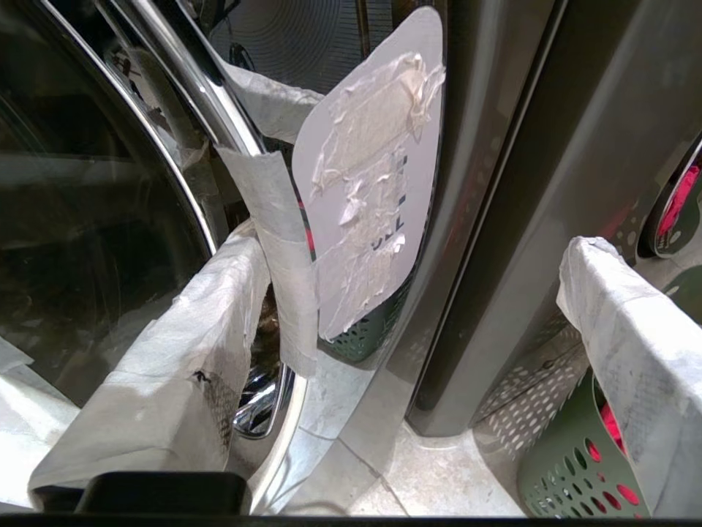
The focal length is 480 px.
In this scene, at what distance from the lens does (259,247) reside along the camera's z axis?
5.05 inches

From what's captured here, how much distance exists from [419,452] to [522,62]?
1.819ft

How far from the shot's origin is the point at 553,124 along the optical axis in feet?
0.72

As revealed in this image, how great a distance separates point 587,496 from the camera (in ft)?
1.31

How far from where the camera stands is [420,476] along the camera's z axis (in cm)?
62.2

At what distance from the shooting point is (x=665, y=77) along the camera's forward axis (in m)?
0.21

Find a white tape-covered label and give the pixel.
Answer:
(368,184)

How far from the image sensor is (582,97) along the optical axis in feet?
0.68

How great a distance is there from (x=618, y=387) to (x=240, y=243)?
0.10 m

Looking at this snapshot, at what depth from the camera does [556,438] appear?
430 mm

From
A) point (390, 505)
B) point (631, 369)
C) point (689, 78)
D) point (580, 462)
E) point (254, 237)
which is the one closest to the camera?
point (631, 369)

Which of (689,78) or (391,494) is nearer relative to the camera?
(689,78)

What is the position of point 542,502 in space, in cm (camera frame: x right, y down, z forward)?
(20.6, 25.9, 49.9)

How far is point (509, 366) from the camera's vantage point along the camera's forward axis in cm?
47.1

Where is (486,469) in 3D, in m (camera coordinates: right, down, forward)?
(0.182, 0.279, 0.629)

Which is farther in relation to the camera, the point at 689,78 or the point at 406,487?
the point at 406,487

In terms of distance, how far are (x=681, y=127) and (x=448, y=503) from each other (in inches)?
20.68

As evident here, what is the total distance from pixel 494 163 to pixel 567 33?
0.07 metres
